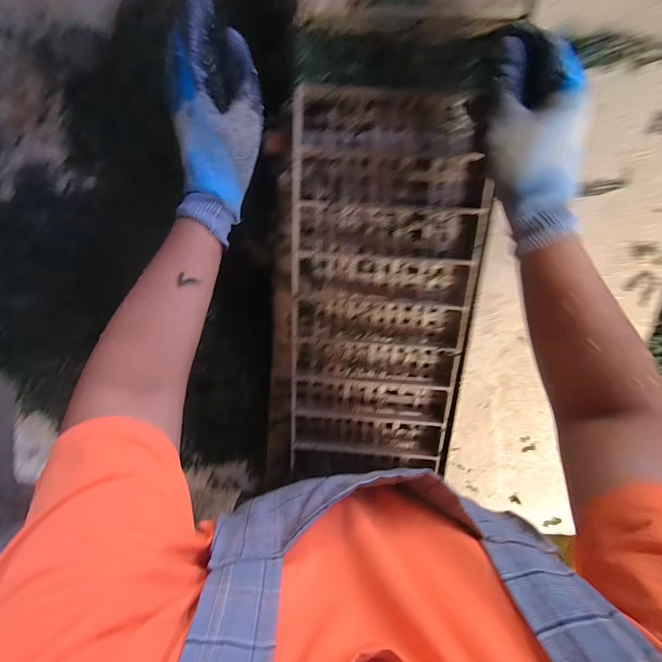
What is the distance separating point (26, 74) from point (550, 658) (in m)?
0.922

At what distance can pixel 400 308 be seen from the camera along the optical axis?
0.459m

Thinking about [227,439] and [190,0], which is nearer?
[190,0]

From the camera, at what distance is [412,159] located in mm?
395

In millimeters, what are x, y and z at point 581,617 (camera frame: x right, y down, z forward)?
(126, 144, 166)

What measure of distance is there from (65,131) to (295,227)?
0.493 m

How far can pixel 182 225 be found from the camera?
0.311 metres

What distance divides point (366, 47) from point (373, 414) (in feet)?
1.545

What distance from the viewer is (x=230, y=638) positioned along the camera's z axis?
0.157m

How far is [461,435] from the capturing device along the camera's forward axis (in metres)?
0.487

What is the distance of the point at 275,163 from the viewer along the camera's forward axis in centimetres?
43.1

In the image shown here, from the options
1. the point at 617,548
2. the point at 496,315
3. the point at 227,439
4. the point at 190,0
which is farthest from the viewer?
the point at 227,439

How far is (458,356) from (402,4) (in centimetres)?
39.6

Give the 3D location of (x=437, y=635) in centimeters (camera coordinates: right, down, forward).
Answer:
(5.5, 15.7, 16.9)

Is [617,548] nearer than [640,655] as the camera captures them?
No

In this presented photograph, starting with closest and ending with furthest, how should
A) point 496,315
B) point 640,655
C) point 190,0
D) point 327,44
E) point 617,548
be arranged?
1. point 640,655
2. point 617,548
3. point 190,0
4. point 327,44
5. point 496,315

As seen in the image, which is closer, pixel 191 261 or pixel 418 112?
pixel 191 261

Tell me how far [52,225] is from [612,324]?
714mm

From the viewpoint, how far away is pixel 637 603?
0.566 feet

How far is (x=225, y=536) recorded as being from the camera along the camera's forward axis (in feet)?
0.739

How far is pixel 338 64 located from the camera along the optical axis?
364 mm

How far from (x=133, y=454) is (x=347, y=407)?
0.342 metres

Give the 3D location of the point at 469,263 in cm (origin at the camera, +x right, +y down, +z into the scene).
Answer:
(17.5, -8.6, 41.5)
